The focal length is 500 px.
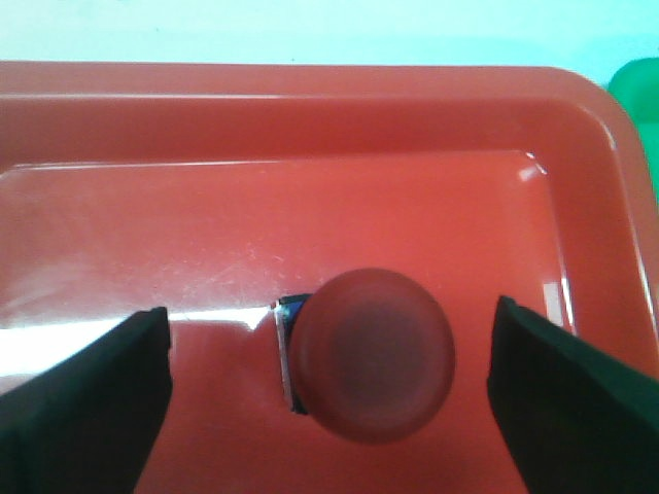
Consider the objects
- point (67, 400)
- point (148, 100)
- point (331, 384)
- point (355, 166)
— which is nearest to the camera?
point (67, 400)

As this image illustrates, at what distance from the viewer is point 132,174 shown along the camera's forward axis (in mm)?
186

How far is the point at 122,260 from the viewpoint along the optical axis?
0.179m

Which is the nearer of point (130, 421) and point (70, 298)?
point (130, 421)

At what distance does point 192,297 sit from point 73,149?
66 mm

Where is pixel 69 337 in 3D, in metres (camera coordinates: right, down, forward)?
(-0.087, 0.038, 0.170)

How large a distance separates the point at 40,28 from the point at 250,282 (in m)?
0.125

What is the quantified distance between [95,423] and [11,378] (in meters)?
0.110

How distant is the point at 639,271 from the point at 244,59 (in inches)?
6.75

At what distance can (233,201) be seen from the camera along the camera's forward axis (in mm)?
192

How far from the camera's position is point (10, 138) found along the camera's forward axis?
16.7 cm

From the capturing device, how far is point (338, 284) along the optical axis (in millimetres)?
117

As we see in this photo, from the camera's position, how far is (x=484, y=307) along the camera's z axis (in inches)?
8.03

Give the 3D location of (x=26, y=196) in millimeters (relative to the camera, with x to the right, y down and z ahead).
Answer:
(-106, -10, 177)

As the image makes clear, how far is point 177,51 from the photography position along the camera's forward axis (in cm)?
20.1

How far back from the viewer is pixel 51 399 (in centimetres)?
6.8

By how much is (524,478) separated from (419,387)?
27 mm

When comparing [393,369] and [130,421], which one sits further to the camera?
[393,369]

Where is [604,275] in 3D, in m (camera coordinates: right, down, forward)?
(0.106, 0.020, 0.196)

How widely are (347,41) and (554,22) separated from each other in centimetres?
10.3

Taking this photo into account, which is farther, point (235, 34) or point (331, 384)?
point (235, 34)

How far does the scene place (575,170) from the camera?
8.14 inches

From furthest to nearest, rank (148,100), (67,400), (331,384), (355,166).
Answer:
(355,166), (148,100), (331,384), (67,400)
